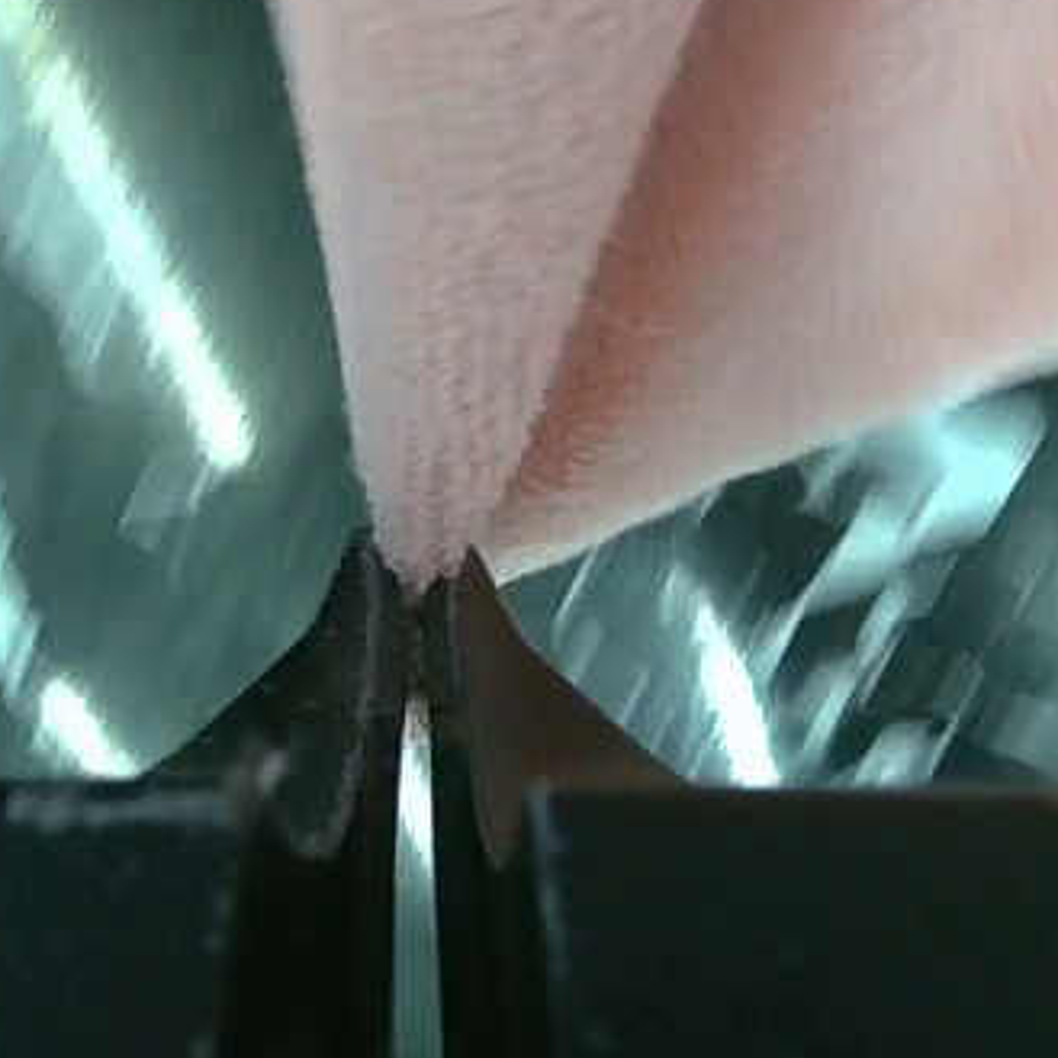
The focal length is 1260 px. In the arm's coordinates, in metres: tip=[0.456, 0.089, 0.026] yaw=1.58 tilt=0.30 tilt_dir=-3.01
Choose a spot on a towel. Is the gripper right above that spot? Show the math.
Towel: at (821, 27)
Where the gripper would land: (422, 474)
Gap right in the image ≈ 0.042 m
Gap up in the image ≈ 0.061 m
Image right, in the arm's axes = (cos(yaw), sin(yaw)) = (cos(1.58), sin(1.58)) = (-0.009, 1.000)
Image up, in the arm's axes = (-sin(yaw), cos(yaw)) = (-1.000, -0.009)
Move = gap right × image right + gap up × image up = 0.042 × (-0.009, 1.000) + 0.061 × (-1.000, -0.009) = (-0.061, 0.041) m
Target = tip + move = (0.456, 0.089) + (-0.061, 0.041) = (0.395, 0.130) m
Distance to move = √((-0.061)² + 0.041²) = 0.073 m
Lined up (within 0.02 m)? 0.073 ≥ 0.02, so no
